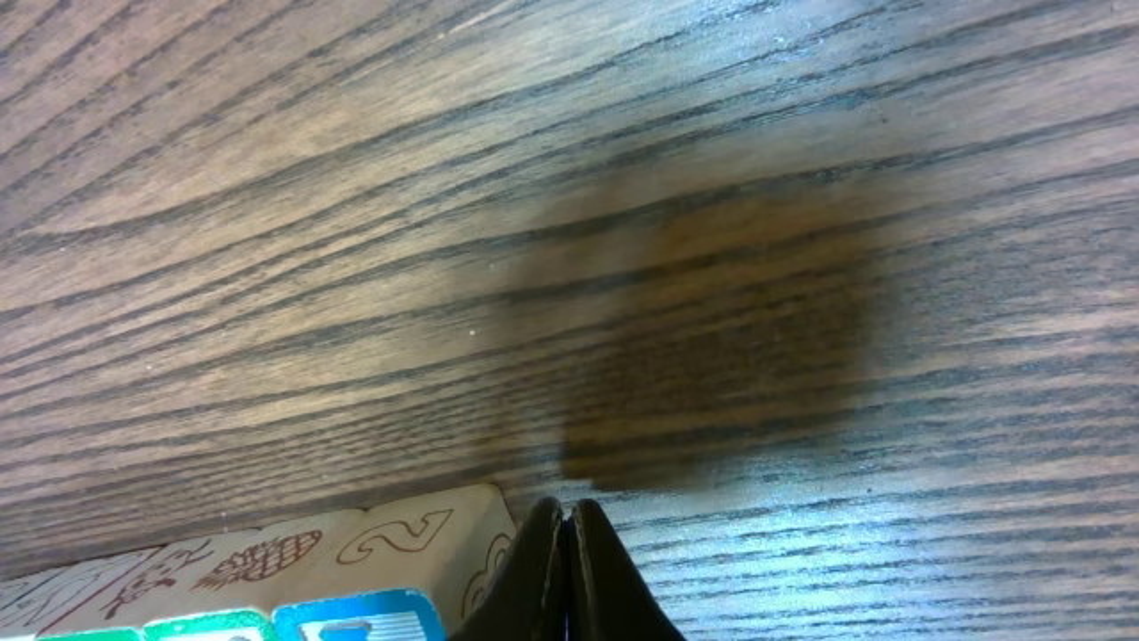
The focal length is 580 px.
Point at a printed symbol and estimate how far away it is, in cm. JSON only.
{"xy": [267, 558], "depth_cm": 10.9}
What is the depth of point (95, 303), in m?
0.12
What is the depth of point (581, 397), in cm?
10.2
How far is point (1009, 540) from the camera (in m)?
0.09
